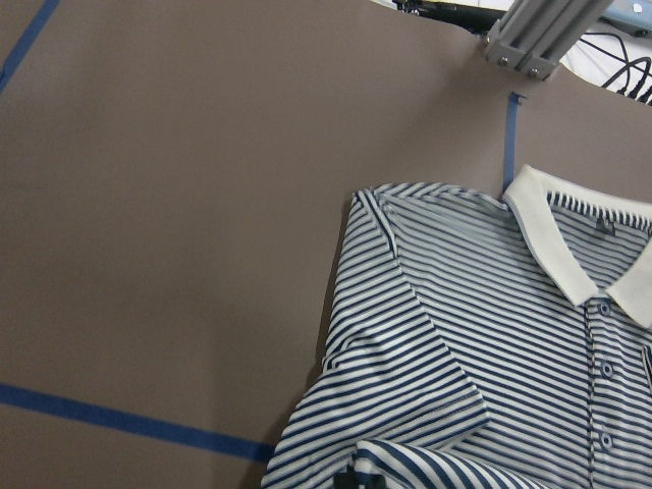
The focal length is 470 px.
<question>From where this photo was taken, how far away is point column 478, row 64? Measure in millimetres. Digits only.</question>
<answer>441</answer>
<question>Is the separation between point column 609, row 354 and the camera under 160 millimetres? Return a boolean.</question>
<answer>False</answer>
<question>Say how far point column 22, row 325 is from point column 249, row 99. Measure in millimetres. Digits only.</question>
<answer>216</answer>
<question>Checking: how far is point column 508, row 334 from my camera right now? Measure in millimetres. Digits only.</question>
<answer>324</answer>
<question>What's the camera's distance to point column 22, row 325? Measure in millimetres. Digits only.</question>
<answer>259</answer>
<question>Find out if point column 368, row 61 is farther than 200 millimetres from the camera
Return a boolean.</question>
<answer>True</answer>
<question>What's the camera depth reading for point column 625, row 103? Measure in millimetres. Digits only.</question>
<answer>466</answer>
